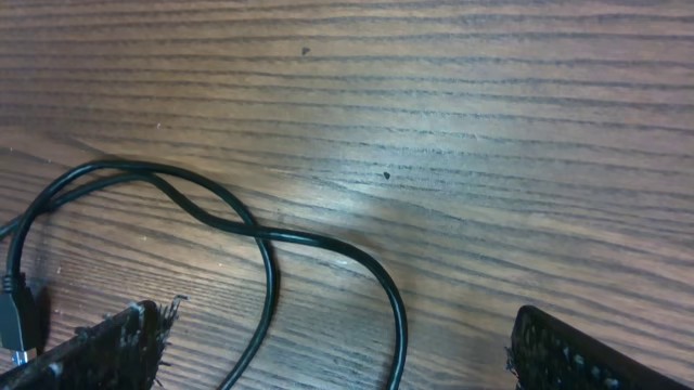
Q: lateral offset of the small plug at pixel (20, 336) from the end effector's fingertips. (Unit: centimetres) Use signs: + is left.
15.1
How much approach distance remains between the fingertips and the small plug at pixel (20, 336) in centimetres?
4.7
